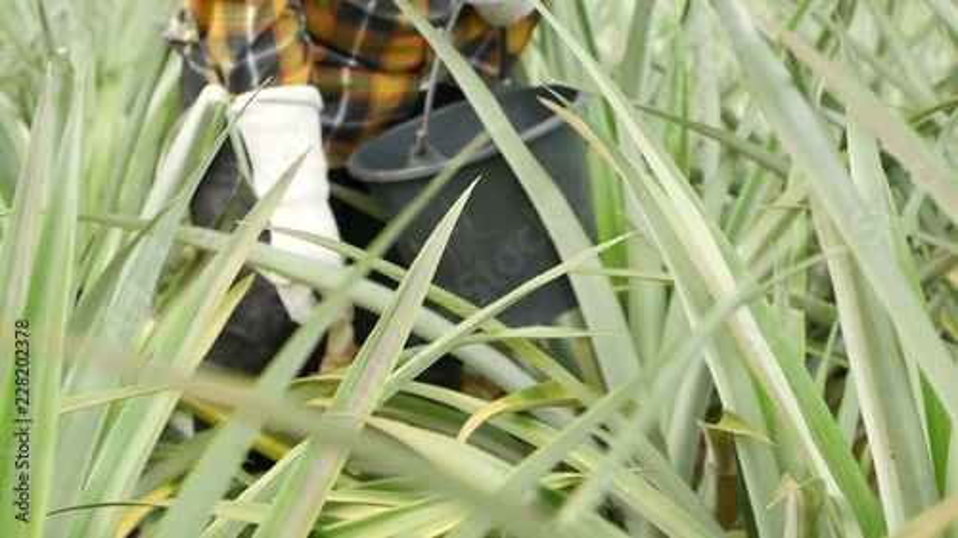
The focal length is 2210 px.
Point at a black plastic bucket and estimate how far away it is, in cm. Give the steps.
Position in the image: (493, 203)
Endpoints: (414, 119), (575, 305)
Size in pixels = sqrt((575 - 414)^2 + (305 - 119)^2) = 246 px
Actual size: about 27.2 cm
Depth = focal length * actual size / size in pixels = 2210 * 27.2 / 246 = 244.4 cm
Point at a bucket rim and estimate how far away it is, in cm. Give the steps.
Position in the image: (445, 161)
Endpoints: (351, 175), (587, 96)
Size in pixels = sqrt((587 - 351)^2 + (175 - 96)^2) = 249 px
Actual size: about 27.5 cm
Depth = focal length * actual size / size in pixels = 2210 * 27.5 / 249 = 244.1 cm
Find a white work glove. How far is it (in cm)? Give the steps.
Position in the image: (307, 190)
Endpoints: (276, 87), (307, 316)
Size in pixels = sqrt((307 - 276)^2 + (316 - 87)^2) = 231 px
Actual size: about 26.2 cm
Depth = focal length * actual size / size in pixels = 2210 * 26.2 / 231 = 250.7 cm
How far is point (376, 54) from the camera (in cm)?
269.0
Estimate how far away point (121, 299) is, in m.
1.995
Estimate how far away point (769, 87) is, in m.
1.789
